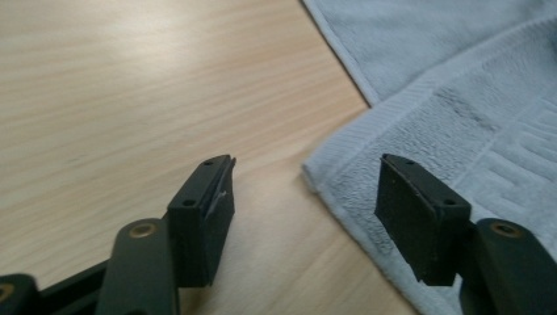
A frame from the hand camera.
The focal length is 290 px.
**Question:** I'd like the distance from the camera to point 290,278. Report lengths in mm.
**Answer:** 102 millimeters

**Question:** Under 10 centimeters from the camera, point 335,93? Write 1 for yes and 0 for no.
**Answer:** 0

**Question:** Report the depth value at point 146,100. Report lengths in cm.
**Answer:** 12.9 centimeters

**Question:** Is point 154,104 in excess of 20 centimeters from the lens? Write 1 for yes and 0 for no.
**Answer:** 0

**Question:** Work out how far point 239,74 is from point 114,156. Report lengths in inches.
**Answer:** 2.9 inches

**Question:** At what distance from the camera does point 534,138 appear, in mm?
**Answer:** 174 millimeters

